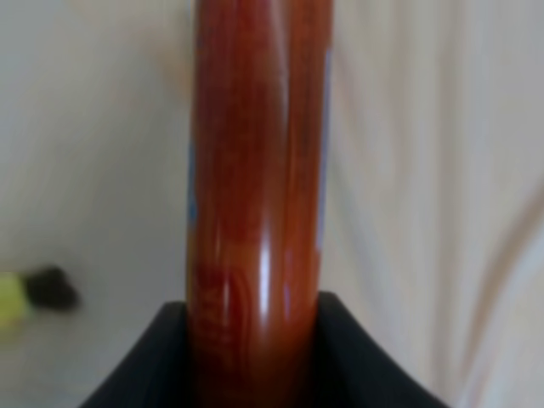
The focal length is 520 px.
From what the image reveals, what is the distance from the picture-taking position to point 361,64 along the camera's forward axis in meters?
0.33

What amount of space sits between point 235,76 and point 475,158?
0.25 metres

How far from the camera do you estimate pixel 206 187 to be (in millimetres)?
98

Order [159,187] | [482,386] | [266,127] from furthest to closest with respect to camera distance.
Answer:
1. [159,187]
2. [482,386]
3. [266,127]

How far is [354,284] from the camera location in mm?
292

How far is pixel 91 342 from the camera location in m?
0.29

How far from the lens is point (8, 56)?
0.35 metres

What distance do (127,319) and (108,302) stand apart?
15 mm

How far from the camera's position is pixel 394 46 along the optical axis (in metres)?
0.34

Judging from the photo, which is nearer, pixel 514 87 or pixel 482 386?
pixel 482 386

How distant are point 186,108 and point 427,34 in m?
0.16

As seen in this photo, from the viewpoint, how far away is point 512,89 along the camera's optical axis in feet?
1.06

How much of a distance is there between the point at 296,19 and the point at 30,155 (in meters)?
0.28

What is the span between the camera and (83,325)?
293 millimetres

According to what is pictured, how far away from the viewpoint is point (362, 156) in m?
0.31

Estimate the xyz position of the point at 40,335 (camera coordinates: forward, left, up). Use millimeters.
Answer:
(292, 131, -67)

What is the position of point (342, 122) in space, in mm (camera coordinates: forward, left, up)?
(321, -40, 57)

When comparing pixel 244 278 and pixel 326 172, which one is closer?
pixel 244 278

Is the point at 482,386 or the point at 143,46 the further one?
the point at 143,46

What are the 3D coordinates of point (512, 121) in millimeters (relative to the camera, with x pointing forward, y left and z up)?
(317, -142, 56)

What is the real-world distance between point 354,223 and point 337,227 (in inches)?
0.40

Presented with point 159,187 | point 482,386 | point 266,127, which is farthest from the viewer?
point 159,187

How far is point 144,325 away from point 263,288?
0.21 meters
